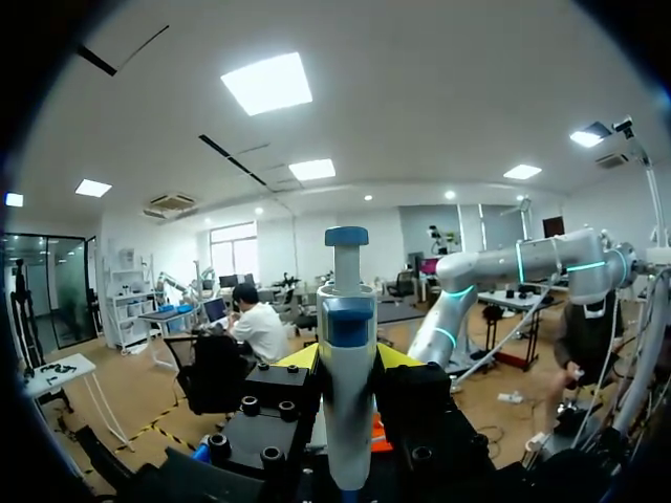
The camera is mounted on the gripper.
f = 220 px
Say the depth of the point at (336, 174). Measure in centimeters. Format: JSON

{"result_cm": 336.5}

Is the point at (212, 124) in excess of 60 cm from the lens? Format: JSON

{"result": true}

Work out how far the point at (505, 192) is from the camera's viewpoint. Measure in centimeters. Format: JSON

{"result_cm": 406.3}

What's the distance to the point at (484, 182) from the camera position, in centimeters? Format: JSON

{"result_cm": 364.1}

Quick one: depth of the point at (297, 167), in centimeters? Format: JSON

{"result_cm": 282.3}

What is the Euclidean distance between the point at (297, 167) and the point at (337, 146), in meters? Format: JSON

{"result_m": 0.691}

